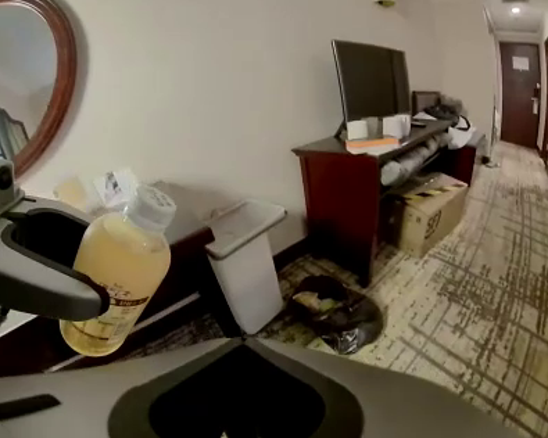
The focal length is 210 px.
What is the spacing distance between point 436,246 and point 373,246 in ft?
2.163

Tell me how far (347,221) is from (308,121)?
1.791 feet

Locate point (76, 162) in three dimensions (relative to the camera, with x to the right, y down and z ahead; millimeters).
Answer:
(-674, -210, 531)

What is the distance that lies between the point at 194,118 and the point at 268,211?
46.4 cm

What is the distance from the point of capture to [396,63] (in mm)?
1066

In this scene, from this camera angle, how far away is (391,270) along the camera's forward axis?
110.5 cm

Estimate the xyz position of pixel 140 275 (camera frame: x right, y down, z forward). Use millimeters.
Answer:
(-78, 33, 105)

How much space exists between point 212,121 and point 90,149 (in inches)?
18.65

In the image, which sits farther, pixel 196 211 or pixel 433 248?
pixel 433 248

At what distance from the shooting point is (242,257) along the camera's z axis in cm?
72.2

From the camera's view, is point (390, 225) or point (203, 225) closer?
point (203, 225)

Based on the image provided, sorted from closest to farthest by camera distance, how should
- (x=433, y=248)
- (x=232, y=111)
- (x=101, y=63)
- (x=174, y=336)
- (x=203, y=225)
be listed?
1. (x=203, y=225)
2. (x=101, y=63)
3. (x=232, y=111)
4. (x=174, y=336)
5. (x=433, y=248)

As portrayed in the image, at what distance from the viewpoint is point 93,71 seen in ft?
1.565

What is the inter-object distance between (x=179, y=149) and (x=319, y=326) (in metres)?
0.900

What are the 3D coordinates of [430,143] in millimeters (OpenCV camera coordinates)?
(888, -426, 1041)

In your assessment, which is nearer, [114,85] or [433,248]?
[114,85]

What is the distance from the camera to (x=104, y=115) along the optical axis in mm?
547

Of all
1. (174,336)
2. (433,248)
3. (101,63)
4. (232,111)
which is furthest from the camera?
(433,248)

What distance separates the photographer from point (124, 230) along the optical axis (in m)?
0.101

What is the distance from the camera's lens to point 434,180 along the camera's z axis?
1.264 m

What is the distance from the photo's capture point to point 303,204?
119.7 centimetres

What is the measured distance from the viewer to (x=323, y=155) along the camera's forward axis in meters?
0.902

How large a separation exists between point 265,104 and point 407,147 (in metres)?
0.632
